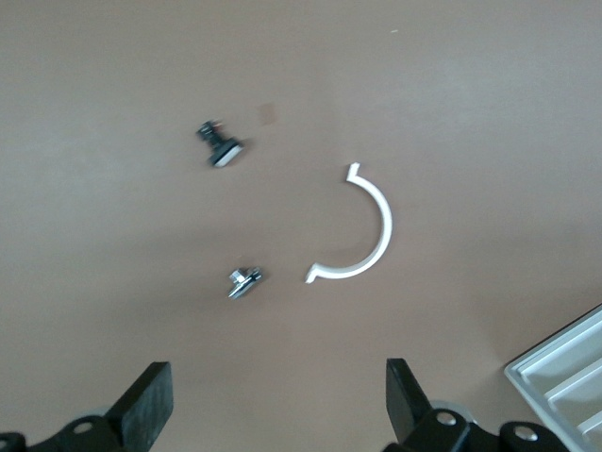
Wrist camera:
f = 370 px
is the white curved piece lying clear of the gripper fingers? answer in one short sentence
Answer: Yes, it's lying clear of both fingers.
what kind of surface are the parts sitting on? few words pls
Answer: a plain, smooth beige-brown surface
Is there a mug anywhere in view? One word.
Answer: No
Need depth of the spot at (245,280) from the camera. Give it in cm. Digits only.
Answer: 57.6
